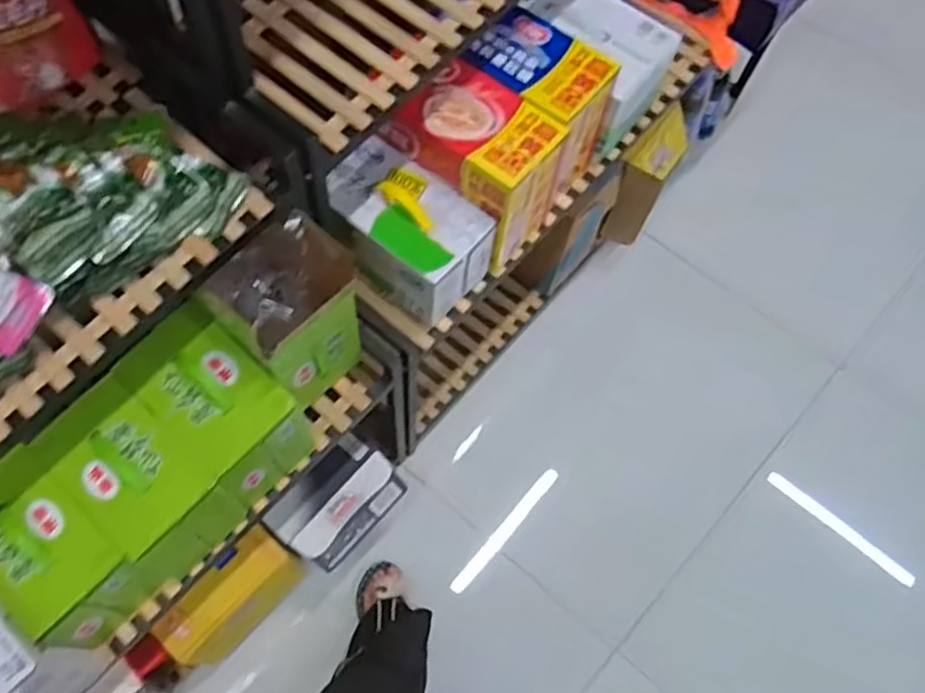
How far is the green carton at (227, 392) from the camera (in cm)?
96.7
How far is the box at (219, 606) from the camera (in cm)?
126.6
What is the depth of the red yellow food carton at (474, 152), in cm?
105.7
